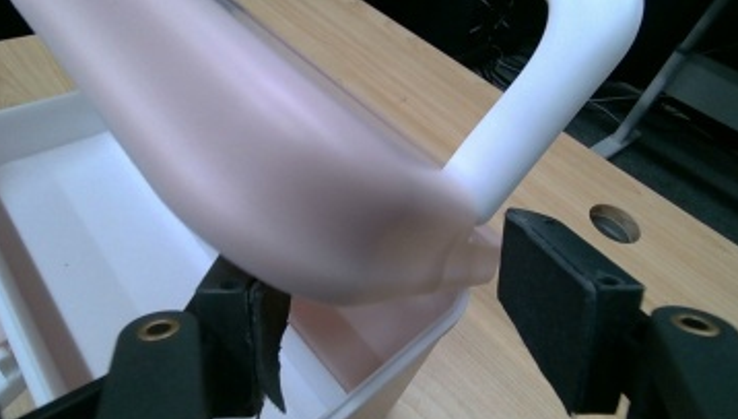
[request] Is it the spot at (x=458, y=310) or the spot at (x=668, y=192) that's closer to the camera?
[reply] The spot at (x=458, y=310).
[request] Does the spot at (x=48, y=296) appear deeper in the image than the spot at (x=454, y=54)?
[reply] Nope.
[request] How far do you reckon the spot at (x=48, y=296) is from the spot at (x=54, y=335)? Measure in cm.
[reply] 2.0cm.
[request] In this photo, does the spot at (x=54, y=335) lie less than 13cm from the point the shot was taken from?
[reply] Nope.
